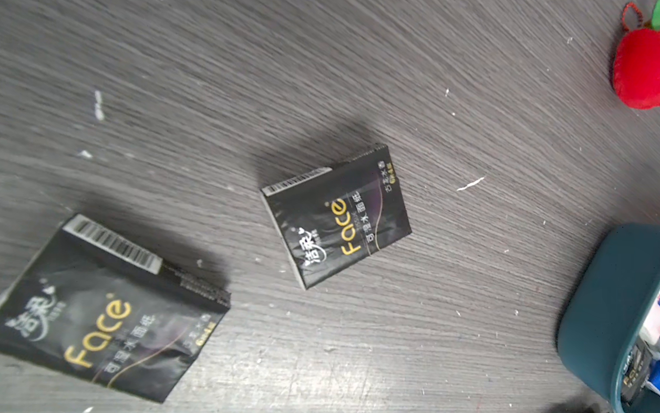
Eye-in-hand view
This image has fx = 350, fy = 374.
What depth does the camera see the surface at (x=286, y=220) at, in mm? About 162 mm.
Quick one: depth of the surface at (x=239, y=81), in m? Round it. About 0.17 m.
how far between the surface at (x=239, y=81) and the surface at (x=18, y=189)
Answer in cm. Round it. About 9 cm.
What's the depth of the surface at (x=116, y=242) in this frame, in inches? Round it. About 6 in.
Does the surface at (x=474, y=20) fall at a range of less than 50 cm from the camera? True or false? True.
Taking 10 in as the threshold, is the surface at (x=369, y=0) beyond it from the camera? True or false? False.
